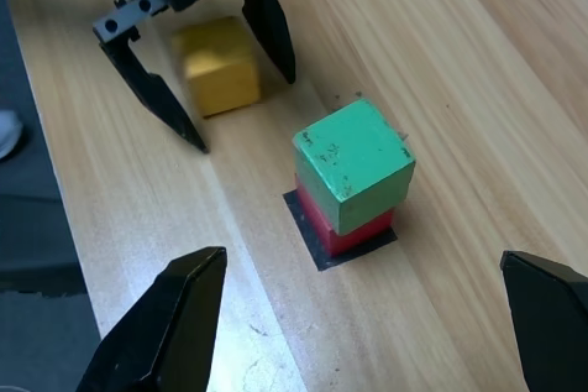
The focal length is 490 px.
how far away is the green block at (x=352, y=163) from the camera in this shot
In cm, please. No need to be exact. About 21 cm.
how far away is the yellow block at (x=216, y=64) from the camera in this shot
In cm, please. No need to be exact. About 28 cm.
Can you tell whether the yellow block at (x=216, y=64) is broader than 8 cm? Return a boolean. false
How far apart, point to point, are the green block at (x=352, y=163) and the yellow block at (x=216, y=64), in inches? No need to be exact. My estimate is 5 in.
